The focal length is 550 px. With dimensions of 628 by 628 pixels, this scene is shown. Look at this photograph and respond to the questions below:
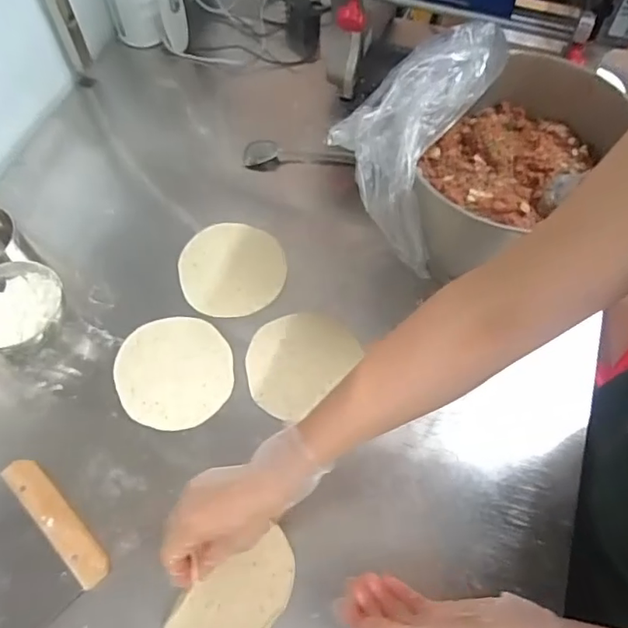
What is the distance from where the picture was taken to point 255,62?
34.91 inches

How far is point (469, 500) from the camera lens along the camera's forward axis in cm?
54.6

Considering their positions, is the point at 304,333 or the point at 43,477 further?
the point at 304,333

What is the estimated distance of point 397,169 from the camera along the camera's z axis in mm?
536

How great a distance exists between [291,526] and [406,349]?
257 millimetres

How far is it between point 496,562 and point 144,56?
87.2cm

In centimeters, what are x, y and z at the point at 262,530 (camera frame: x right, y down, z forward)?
(-4.4, 18.8, 45.8)

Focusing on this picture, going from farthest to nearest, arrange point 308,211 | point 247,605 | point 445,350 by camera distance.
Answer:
point 308,211 → point 247,605 → point 445,350

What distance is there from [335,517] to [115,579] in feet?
0.722

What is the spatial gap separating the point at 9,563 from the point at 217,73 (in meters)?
0.740

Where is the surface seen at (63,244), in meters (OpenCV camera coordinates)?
(-0.373, -0.098, 0.836)

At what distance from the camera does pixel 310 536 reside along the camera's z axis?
21.28 inches

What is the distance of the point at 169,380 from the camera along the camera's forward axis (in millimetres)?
612

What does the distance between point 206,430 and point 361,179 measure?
0.998 feet

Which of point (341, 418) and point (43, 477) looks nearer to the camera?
point (341, 418)

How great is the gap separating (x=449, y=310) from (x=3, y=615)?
0.482 metres

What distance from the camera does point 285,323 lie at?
0.647m

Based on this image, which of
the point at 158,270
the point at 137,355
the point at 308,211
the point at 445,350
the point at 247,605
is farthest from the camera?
the point at 308,211

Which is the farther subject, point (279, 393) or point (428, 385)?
point (279, 393)

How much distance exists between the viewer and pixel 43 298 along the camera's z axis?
2.092 feet

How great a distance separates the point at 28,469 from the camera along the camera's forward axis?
54.4cm

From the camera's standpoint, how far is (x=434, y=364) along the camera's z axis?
398 millimetres

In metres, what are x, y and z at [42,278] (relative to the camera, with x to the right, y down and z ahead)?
(-0.312, -0.037, 0.642)
